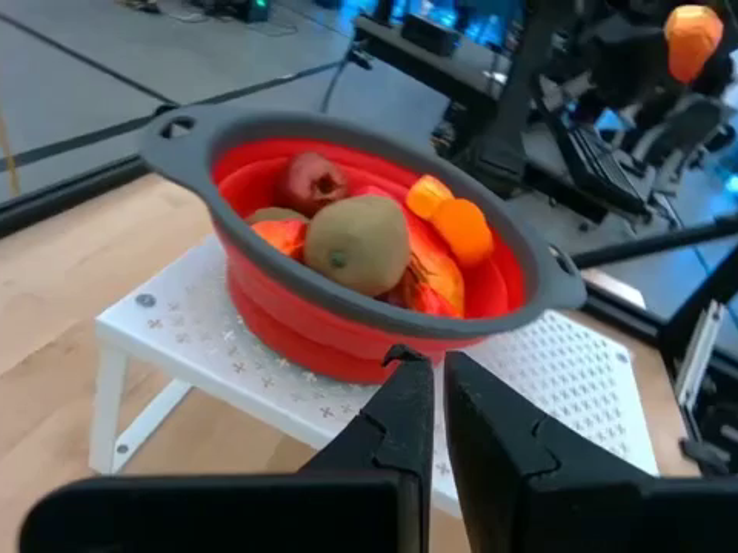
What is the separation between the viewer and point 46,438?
0.321 meters

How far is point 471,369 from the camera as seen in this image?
94 mm

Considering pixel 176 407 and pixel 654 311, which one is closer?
pixel 176 407

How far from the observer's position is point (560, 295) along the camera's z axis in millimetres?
251

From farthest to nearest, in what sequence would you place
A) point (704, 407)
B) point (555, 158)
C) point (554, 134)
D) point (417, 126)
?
point (417, 126) → point (554, 134) → point (555, 158) → point (704, 407)

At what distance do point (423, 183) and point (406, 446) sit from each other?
10.44 inches

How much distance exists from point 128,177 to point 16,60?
2.556 metres

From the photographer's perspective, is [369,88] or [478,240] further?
[369,88]

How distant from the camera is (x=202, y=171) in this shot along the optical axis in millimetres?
217

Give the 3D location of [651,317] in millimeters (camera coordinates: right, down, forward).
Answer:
(439, 63, 754)

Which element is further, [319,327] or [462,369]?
[319,327]

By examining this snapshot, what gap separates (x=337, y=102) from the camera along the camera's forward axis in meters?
3.448

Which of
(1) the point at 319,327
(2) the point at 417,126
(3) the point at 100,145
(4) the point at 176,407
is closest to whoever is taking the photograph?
(1) the point at 319,327

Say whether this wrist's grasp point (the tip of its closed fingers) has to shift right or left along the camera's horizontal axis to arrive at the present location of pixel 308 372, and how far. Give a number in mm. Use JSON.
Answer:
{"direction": "left", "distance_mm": 45}

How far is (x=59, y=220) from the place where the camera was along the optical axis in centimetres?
48.1

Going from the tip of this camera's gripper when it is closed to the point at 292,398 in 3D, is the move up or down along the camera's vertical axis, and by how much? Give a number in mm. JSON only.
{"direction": "down", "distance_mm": 39}

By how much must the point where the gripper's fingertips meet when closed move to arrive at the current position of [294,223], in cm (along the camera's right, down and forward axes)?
(-4.9, -4.5, 12.8)

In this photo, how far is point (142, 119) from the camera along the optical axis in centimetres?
245.1

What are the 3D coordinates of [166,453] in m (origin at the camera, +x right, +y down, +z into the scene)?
(-0.136, 0.120, 0.340)

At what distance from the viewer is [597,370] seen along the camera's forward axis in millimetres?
360

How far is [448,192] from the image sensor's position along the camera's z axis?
0.319 m

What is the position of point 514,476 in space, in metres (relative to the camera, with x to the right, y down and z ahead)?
(0.018, 0.025, 0.060)

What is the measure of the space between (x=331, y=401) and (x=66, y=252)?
0.333m

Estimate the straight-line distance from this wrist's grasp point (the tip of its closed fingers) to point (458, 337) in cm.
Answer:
9.3

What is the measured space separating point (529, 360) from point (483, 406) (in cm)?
28.0

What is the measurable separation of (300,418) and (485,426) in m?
0.174

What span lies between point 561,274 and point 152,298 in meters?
0.219
